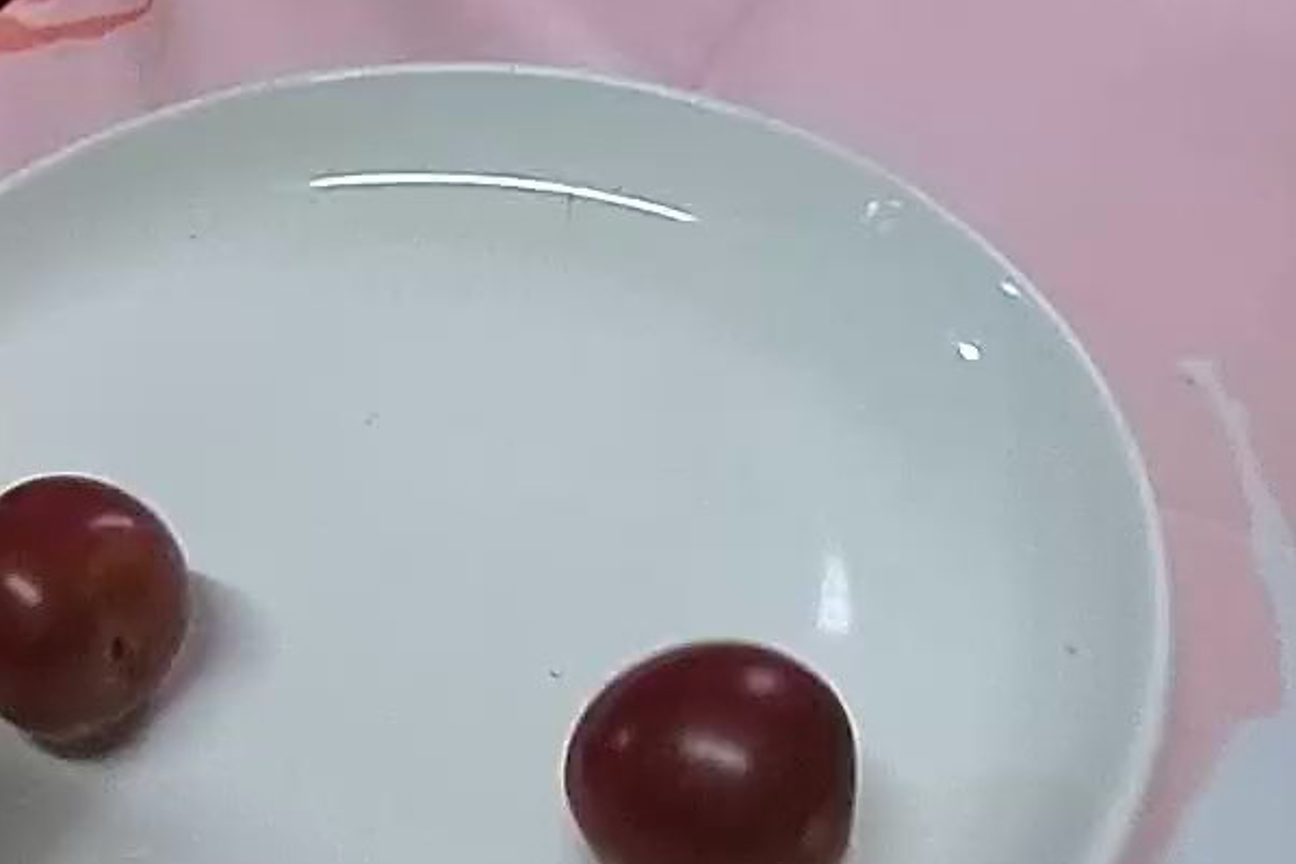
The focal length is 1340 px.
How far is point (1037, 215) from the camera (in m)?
0.309
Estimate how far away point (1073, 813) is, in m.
0.184
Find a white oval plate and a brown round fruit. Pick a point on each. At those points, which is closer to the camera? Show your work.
White oval plate: at (499, 386), depth ≈ 25.6 cm
Brown round fruit: at (716, 756), depth ≈ 16.7 cm
Comparison: 16.7 < 25.6
Closer to the camera: brown round fruit
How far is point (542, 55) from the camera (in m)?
0.333
